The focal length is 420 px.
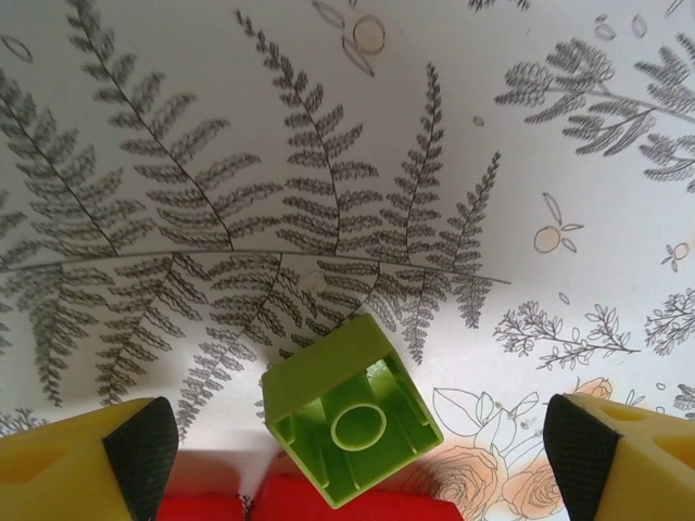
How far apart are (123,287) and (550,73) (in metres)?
0.115

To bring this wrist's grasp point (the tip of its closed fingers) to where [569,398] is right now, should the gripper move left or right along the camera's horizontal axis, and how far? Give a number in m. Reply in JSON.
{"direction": "right", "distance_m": 0.042}

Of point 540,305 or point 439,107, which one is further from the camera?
point 540,305

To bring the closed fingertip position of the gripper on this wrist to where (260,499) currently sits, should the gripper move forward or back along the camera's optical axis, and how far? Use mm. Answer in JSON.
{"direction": "forward", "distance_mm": 25}

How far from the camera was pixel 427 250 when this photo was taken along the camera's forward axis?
11.2 cm

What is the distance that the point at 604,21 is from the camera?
0.343ft

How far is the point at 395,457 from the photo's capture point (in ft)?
0.348

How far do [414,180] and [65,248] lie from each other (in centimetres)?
8.0

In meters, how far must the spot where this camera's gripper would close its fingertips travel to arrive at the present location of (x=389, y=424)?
0.022

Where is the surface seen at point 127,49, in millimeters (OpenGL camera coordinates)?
(-44, 41, -82)

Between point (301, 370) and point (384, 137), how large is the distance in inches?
2.35

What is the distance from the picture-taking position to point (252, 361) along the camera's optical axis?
0.359 feet

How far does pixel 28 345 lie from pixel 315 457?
7.1cm

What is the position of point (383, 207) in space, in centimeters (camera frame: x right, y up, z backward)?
(0.8, 1.3, -10.5)

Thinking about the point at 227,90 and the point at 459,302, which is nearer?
the point at 227,90

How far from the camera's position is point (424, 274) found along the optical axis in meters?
0.114

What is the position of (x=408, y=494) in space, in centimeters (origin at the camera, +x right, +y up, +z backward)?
(1.9, -7.6, -13.7)

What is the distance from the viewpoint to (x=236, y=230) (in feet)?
0.322

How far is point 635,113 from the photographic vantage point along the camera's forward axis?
115mm

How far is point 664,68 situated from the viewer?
0.113 metres

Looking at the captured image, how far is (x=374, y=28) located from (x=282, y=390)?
0.084 metres

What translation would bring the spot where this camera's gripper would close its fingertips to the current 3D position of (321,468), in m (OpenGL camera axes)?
(-0.009, -0.017, -0.010)

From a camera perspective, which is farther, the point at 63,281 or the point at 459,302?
the point at 459,302

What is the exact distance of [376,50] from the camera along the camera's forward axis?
0.306 feet
